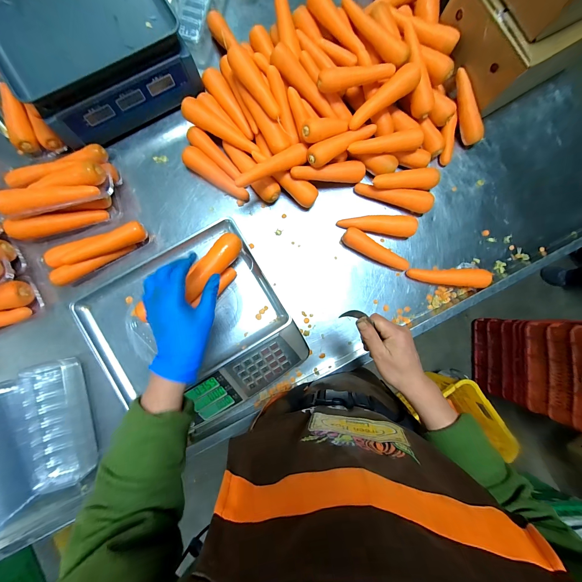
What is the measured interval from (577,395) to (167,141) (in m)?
1.620

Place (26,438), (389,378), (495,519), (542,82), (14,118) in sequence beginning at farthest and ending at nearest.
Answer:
(542,82) → (14,118) → (26,438) → (389,378) → (495,519)

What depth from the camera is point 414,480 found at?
0.774 ft

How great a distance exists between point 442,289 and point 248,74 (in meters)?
0.658

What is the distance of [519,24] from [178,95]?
708mm

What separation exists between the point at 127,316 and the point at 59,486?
37.7 cm

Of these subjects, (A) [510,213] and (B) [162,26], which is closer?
(B) [162,26]

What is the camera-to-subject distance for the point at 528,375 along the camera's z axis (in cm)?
113.3

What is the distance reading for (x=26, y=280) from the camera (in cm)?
53.7

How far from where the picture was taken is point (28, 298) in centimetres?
54.3

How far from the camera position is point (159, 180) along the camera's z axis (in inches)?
23.82

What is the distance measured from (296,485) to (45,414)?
594mm

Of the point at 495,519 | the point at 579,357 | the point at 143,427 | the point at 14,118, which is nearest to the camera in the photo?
the point at 495,519

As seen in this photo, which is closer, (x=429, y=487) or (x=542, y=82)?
(x=429, y=487)

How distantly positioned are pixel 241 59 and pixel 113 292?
53.9 centimetres

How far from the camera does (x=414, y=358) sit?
366 millimetres

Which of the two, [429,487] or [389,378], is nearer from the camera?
[429,487]

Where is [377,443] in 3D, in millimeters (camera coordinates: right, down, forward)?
(100, 176, 289)

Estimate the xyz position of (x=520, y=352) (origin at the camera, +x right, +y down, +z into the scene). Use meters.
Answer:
(1.071, 0.287, 1.167)

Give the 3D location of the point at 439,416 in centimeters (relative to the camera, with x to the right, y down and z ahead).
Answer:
(20.3, 17.1, 34.3)

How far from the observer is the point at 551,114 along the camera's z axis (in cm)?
67.5

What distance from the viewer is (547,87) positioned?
27.06 inches

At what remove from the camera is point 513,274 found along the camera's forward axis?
617mm
